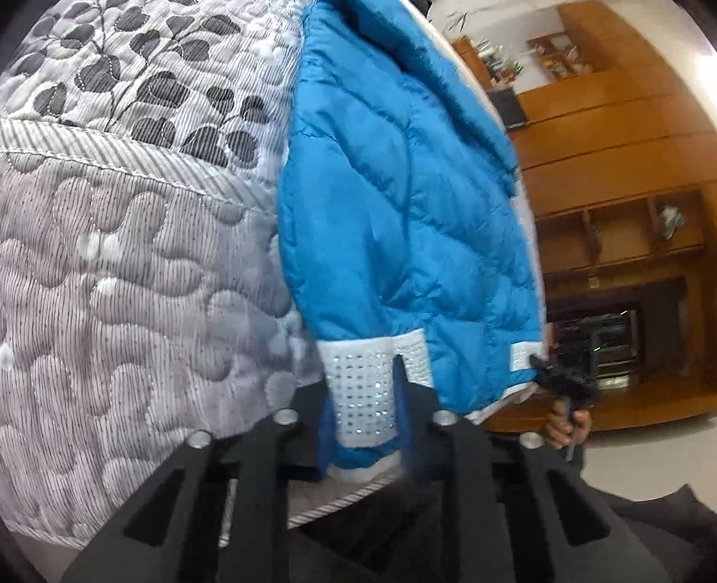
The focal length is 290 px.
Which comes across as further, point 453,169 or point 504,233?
point 504,233

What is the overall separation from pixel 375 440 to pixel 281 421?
5.0 cm

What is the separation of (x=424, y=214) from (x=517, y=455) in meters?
0.17

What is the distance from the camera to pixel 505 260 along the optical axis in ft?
1.02

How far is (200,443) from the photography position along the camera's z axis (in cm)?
6.6

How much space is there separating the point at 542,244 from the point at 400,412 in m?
2.10

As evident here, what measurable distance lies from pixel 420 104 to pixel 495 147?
0.18 meters

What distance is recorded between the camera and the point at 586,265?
1472 mm

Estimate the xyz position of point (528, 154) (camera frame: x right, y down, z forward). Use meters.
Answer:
(1.176, -0.964, 1.567)

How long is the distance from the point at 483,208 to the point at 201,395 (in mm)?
282

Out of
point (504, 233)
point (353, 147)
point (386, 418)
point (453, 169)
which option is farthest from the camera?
point (504, 233)

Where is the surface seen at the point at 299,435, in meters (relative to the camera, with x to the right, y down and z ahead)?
(-0.018, 0.042, 0.076)

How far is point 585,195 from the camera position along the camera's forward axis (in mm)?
1280

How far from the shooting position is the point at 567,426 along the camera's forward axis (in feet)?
1.18

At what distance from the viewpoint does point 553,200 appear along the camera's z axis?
1.44 meters

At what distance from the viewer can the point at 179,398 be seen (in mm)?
112

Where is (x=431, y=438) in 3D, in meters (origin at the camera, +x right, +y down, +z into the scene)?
(0.021, 0.043, 0.074)

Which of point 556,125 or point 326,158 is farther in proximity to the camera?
point 556,125

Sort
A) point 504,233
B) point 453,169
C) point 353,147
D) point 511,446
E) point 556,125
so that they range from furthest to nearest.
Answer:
point 556,125, point 504,233, point 453,169, point 353,147, point 511,446

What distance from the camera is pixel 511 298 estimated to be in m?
0.32

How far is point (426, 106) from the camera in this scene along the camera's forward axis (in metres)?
0.23

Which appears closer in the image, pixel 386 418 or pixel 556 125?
pixel 386 418
